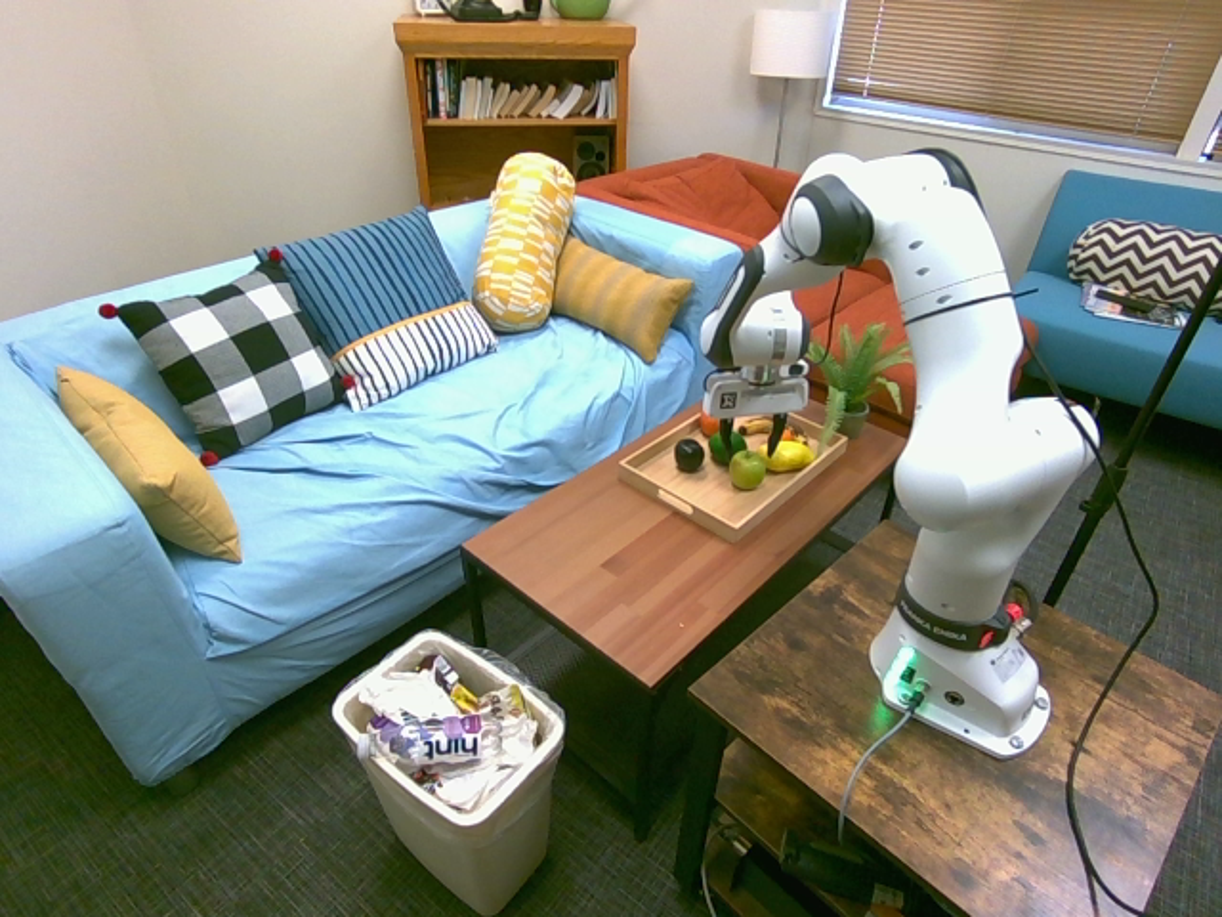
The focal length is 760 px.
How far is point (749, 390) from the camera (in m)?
1.395
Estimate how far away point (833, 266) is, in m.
1.040
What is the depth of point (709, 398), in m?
1.390
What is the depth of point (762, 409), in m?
1.417
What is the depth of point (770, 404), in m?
1.415
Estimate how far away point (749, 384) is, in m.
1.386
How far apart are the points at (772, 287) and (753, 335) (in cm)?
13.5
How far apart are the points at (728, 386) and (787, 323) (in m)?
0.186
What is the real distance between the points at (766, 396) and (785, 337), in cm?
19.3
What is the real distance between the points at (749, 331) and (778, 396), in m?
0.225
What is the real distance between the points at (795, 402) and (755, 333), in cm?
24.9
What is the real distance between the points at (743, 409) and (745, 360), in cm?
17.6
